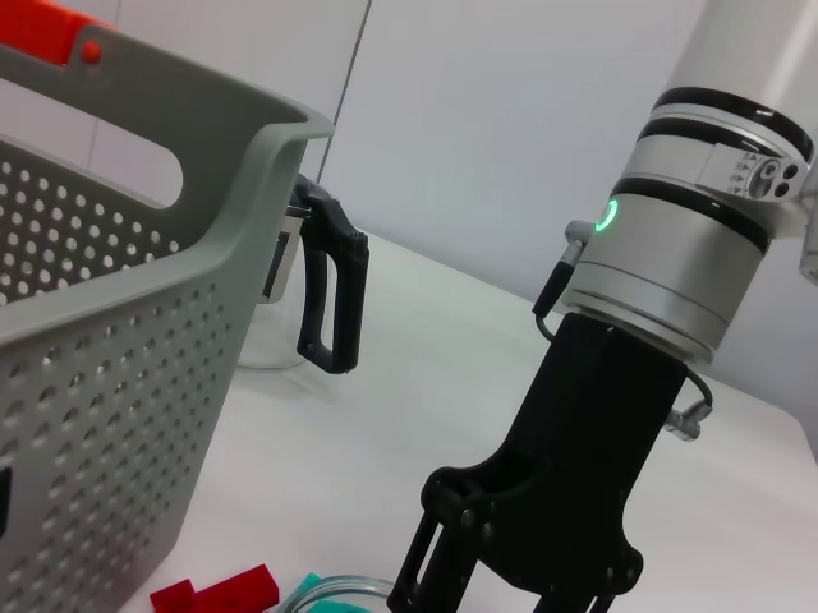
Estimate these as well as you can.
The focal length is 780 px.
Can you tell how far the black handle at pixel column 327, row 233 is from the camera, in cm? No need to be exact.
47
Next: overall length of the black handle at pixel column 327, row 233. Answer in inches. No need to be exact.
4
